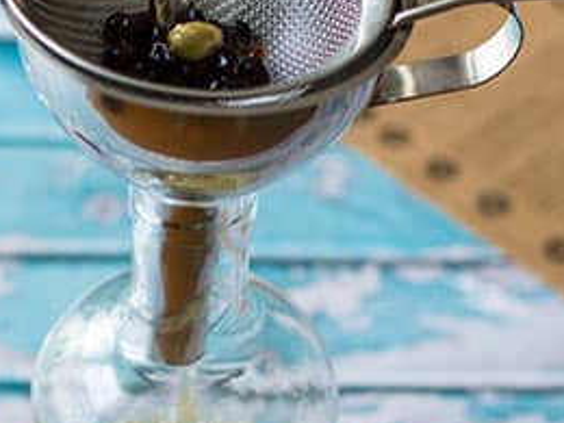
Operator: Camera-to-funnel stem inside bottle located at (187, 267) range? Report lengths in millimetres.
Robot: 564
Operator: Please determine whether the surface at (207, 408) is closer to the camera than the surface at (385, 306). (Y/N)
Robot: Y
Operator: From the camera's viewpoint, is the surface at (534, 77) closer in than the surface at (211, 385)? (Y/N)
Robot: N
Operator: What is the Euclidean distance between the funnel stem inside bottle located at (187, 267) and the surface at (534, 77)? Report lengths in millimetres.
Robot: 255
